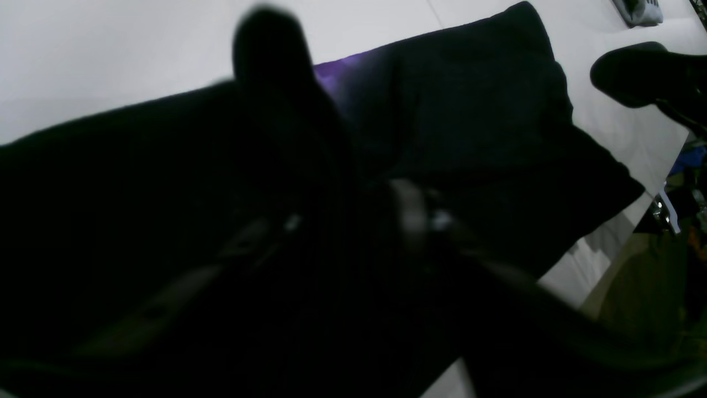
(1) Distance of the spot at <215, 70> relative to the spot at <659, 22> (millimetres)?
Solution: Approximately 590 millimeters.
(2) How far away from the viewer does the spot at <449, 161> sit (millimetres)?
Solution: It's about 184 millimeters away.
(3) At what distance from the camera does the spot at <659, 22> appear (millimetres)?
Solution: Roughly 411 millimeters from the viewpoint.
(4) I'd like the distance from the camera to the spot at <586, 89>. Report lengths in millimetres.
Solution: Roughly 313 millimeters.
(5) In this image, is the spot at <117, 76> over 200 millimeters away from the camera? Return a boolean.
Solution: False
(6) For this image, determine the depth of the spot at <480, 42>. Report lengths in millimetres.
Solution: About 236 millimeters from the camera.
